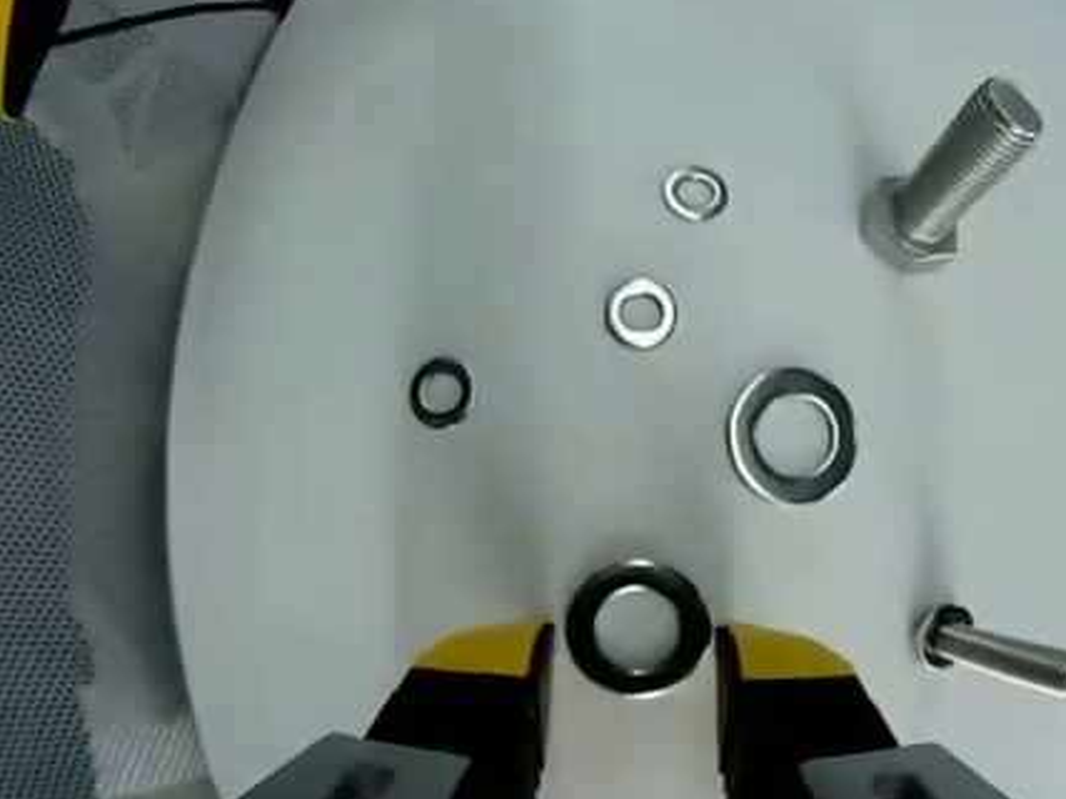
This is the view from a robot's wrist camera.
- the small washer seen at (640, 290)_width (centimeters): 2
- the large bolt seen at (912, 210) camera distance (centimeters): 12
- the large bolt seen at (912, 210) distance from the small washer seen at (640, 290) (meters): 0.08
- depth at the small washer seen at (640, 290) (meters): 0.14
